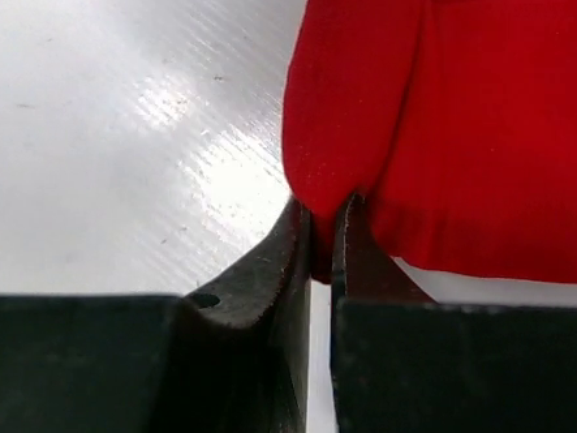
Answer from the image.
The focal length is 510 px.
How far must I push the gripper forward so the fingertips line up with the small roll in centimeters? A rough figure will do. Reply in plain English.
The small roll: 2cm.

Is my end effector aligned on the small roll inside 5cm? Return a boolean.
True

